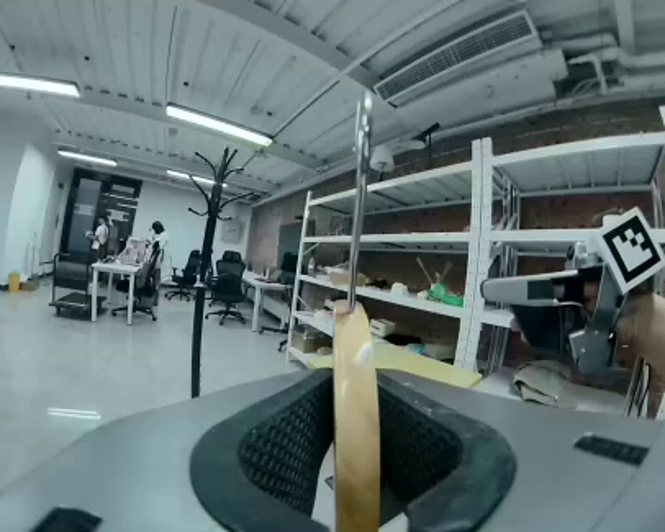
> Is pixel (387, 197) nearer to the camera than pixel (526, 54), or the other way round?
Pixel (526, 54)
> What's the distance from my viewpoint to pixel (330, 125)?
9.2 feet
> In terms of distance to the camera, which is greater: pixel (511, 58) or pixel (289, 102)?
Pixel (289, 102)
